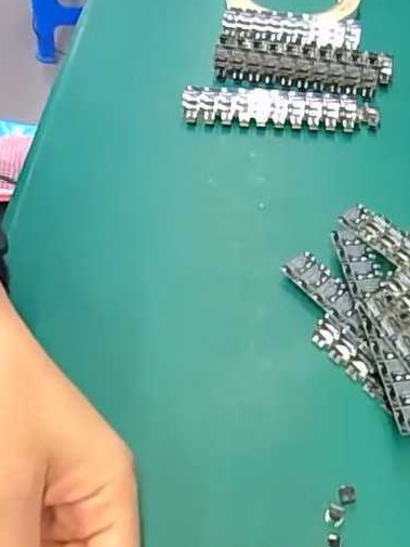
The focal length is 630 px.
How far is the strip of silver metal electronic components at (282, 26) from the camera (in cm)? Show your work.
Edge pixels: (221, 21), (361, 34)
Actual size: about 10.1 cm
Size in pixels = sqrt((361 - 221)^2 + (34 - 21)^2) = 141 px
Distance from the camera = focal length * actual size / size in pixels = 630 * 10.1 / 141 = 45.1 cm
